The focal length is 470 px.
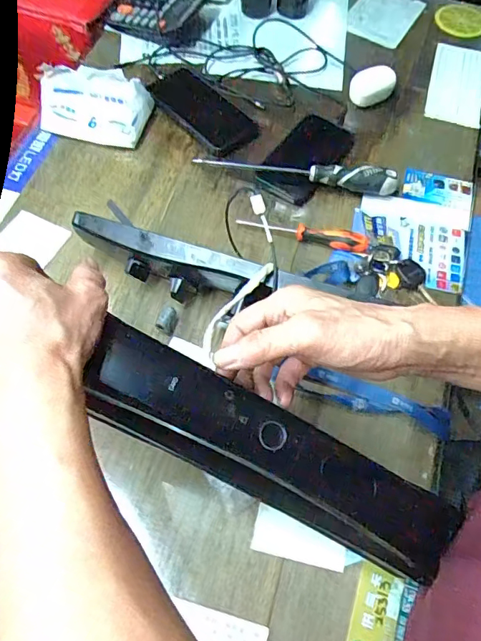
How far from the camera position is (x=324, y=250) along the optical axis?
570 millimetres

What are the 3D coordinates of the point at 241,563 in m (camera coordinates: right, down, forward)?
(0.001, 0.216, 0.422)

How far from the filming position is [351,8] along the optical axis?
0.825 m

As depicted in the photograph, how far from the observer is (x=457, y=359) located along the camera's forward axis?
30.0cm

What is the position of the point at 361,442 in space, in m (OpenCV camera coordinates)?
(0.123, 0.123, 0.479)

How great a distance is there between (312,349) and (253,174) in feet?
1.233

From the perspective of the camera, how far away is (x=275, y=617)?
406 mm

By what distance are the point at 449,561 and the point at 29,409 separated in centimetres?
30.3

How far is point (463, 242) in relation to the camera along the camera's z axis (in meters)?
0.588

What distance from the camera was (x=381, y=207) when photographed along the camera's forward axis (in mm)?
605

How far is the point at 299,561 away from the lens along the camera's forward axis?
1.394ft

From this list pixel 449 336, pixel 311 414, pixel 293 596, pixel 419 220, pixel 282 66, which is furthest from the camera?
pixel 282 66

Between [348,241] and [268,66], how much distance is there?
0.340 metres

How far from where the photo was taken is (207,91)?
2.288 ft

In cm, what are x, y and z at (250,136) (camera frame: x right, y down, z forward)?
(1.4, -25.5, 65.8)

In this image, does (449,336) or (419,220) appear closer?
(449,336)

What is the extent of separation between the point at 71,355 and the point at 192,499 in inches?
9.10

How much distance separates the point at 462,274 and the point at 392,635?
38.7 cm

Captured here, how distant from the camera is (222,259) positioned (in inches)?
18.73

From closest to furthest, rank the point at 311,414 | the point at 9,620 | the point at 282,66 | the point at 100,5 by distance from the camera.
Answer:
the point at 9,620 < the point at 311,414 < the point at 282,66 < the point at 100,5

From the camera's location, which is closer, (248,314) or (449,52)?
(248,314)

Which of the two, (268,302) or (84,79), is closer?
(268,302)

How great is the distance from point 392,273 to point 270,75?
0.379m
